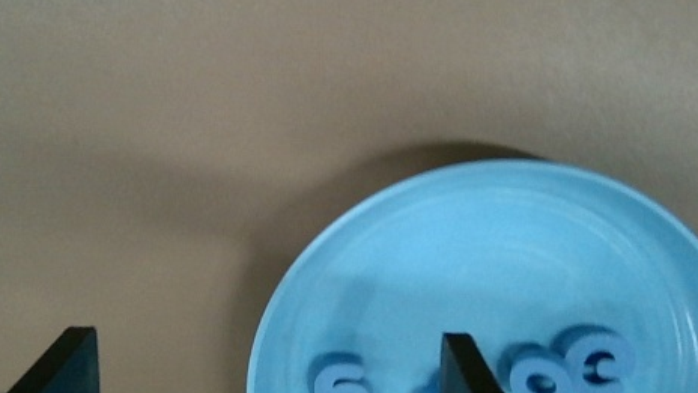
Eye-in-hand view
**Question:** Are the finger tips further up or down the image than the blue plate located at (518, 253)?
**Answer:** In the image, the finger tips appear further down.

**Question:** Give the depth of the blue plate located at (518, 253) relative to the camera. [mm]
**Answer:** Approximately 241 mm.

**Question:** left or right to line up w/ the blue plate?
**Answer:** Right.

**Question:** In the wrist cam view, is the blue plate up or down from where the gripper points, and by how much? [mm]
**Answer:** About 8 mm up.

